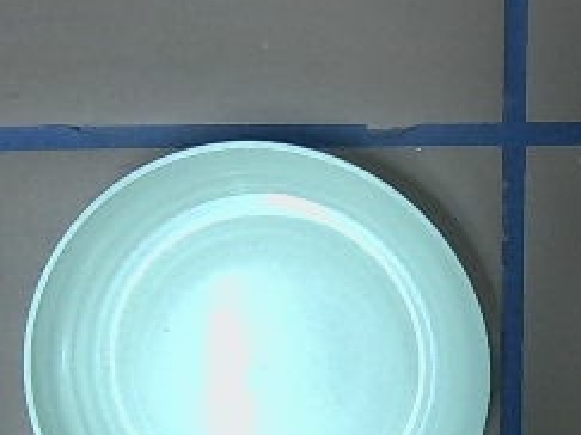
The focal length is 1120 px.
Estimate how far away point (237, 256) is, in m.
0.486
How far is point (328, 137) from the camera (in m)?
0.482
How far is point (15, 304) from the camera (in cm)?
49.6
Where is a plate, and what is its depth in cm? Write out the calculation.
Location: (259, 345)
Opposite edges: (25, 369), (488, 369)
Size in the image = 488 − 25 = 463 px
Physical size ≈ 19.8 cm
Depth = focal length × physical size / size in the image = 1120 × 19.8 / 463 = 47.9 cm
